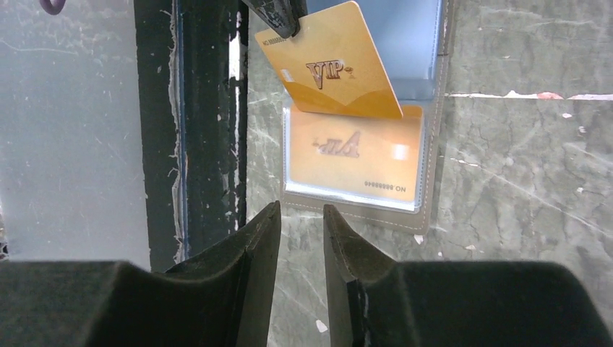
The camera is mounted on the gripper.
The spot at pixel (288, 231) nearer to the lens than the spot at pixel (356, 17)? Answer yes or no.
no

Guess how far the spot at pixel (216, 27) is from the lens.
23.9 cm

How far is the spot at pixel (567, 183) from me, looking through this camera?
15.1 cm

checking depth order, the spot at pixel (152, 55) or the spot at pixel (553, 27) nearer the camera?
the spot at pixel (553, 27)

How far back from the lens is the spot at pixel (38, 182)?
42.2 cm

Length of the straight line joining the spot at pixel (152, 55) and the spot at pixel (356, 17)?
22.2 cm

